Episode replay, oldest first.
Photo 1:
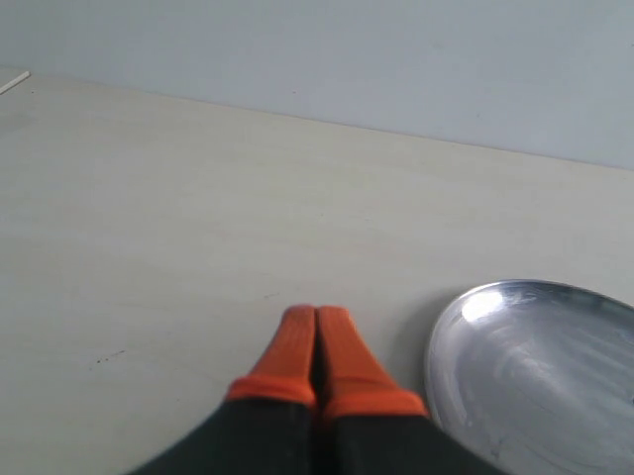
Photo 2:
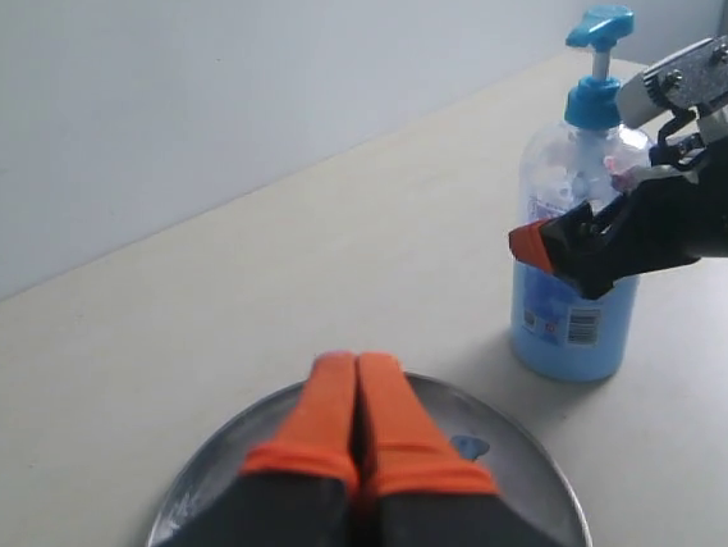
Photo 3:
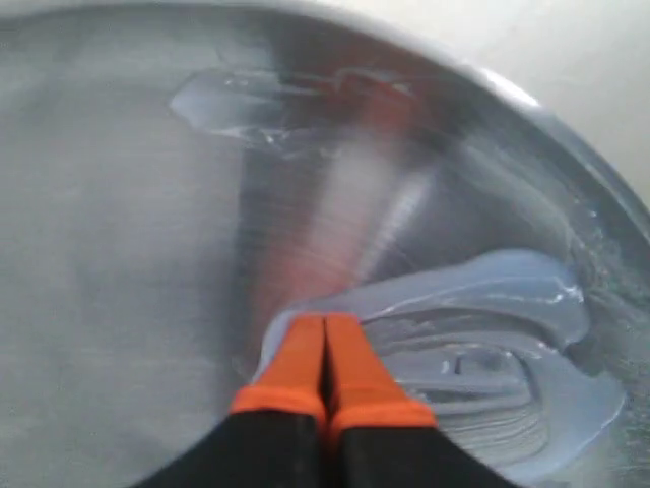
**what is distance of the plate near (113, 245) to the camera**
0.114 metres

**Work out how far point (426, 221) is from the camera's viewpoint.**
0.119 metres

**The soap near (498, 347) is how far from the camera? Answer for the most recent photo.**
0.128 metres

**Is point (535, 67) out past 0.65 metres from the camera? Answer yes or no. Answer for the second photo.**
yes

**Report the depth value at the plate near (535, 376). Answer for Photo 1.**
0.348 metres

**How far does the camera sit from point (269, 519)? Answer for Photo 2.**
0.068 metres

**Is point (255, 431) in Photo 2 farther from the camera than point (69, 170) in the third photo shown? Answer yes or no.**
yes

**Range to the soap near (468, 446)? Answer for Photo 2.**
0.436 metres

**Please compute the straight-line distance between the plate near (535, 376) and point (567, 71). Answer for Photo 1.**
0.433 metres

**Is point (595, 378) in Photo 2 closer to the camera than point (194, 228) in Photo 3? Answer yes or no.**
no

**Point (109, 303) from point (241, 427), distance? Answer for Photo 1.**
0.310 metres

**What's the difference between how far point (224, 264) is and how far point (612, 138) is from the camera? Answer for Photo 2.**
0.261 metres

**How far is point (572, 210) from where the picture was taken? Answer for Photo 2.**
0.350 metres

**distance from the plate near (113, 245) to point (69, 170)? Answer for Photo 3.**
0.019 metres

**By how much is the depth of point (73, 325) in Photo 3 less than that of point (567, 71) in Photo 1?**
0.502 metres

